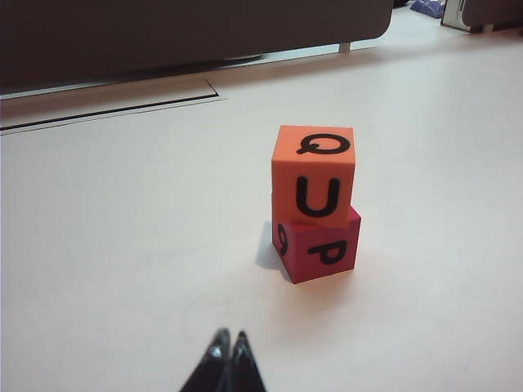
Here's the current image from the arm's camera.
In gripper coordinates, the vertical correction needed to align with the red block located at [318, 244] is 8 cm down.
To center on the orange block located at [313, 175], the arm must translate right.
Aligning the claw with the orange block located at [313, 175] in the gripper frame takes 4 cm to the right and 2 cm down.
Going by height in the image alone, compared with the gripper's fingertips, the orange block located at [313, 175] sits higher.
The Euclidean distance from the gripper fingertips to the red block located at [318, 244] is 17 cm.
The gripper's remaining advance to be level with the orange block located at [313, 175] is 15 cm.
